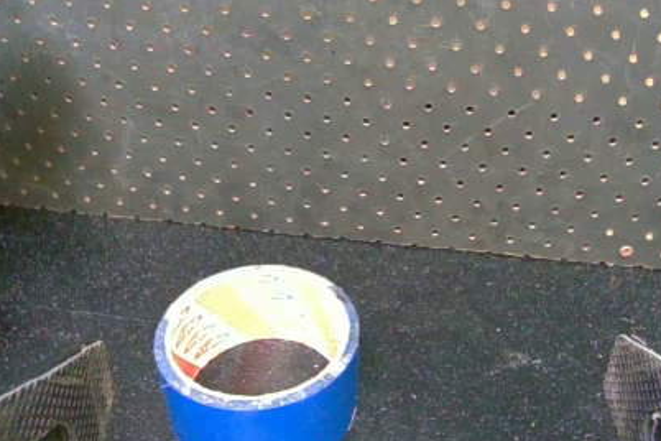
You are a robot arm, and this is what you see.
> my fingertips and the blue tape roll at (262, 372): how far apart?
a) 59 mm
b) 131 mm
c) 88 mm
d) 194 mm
d
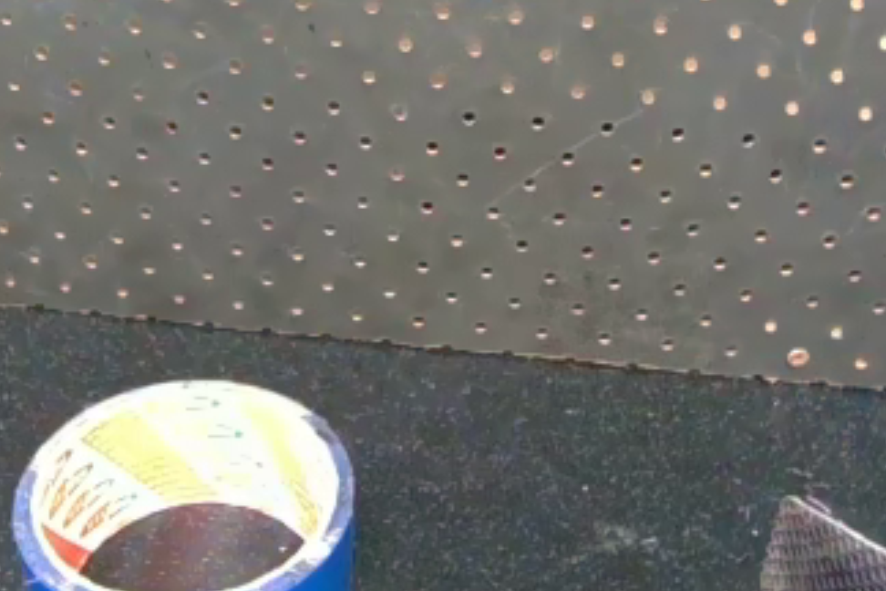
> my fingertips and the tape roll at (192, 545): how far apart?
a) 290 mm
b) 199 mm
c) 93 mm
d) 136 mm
b
